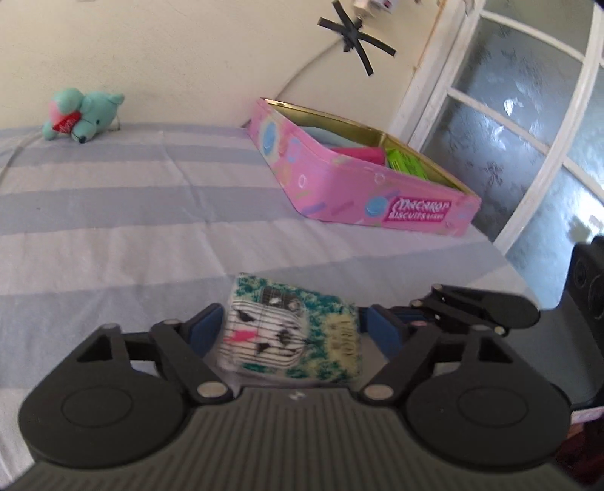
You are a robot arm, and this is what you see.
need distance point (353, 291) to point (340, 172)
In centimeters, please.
10.7 centimeters
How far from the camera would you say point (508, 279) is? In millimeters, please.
361 millimeters
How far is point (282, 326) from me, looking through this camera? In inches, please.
5.1 inches
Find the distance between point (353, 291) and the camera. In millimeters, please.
217 millimeters
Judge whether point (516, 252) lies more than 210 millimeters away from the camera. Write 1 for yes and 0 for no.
1
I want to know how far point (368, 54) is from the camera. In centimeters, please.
51.4 centimeters
